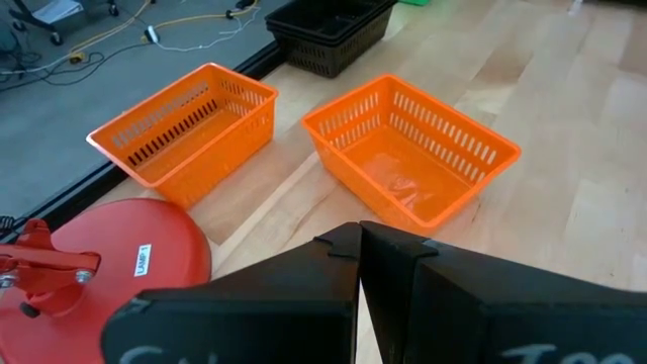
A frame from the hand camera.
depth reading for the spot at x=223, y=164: 31 cm
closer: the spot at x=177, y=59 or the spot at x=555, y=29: the spot at x=555, y=29
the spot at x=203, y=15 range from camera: 247 cm
